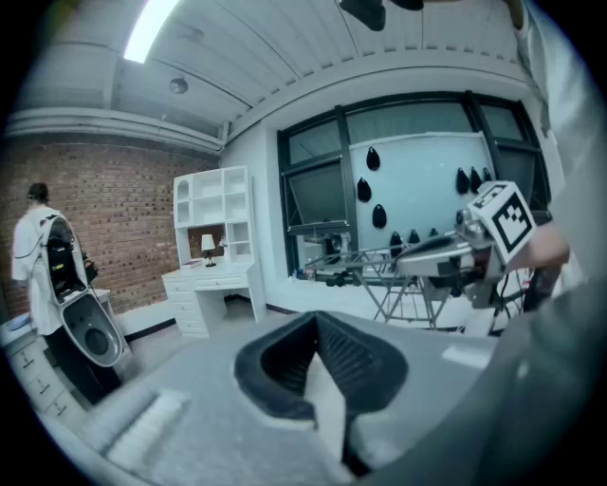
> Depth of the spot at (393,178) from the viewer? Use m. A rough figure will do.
1.30 m
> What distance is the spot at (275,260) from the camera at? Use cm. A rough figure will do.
171 cm
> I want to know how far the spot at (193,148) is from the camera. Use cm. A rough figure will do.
157 cm
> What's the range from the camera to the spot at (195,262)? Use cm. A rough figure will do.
150 cm
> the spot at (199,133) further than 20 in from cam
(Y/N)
Y
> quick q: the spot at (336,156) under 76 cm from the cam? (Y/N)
N
